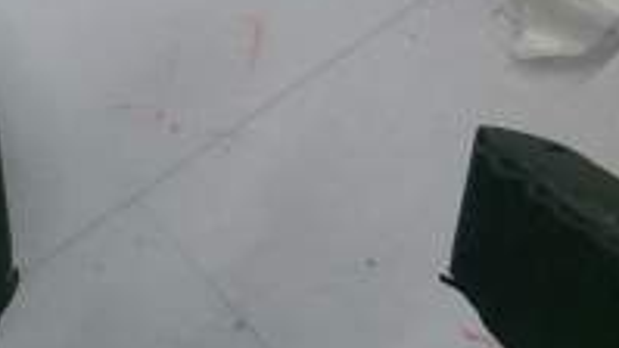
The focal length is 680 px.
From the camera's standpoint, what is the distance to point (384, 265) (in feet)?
0.556

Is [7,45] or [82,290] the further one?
[7,45]

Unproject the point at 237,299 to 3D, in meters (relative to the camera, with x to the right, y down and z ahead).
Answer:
(-0.017, 0.030, 0.159)

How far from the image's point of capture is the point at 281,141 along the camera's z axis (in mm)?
184

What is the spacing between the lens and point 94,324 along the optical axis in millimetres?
151

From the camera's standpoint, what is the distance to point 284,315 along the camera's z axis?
0.159 meters

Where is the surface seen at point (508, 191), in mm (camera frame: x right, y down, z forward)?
(27, 3, 99)

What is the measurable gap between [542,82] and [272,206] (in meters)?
0.087

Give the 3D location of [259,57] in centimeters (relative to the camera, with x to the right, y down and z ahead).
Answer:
(-1.5, -3.3, 19.8)

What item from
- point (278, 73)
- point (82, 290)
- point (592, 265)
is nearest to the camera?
point (592, 265)

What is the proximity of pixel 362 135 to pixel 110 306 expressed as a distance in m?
0.081

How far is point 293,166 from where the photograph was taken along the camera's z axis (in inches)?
7.12

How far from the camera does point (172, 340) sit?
0.151 m

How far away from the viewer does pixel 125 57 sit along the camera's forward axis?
192 millimetres

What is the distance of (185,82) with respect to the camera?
19.0cm

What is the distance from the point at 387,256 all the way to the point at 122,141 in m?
0.075

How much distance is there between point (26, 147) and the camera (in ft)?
0.567

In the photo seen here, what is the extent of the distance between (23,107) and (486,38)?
0.441 feet

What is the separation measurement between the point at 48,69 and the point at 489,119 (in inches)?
4.87

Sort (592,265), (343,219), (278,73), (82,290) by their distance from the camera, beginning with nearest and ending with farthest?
(592,265) < (82,290) < (343,219) < (278,73)

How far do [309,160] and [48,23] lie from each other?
8.9cm

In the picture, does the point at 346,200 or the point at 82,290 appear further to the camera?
the point at 346,200

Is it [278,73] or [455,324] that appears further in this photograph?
[278,73]
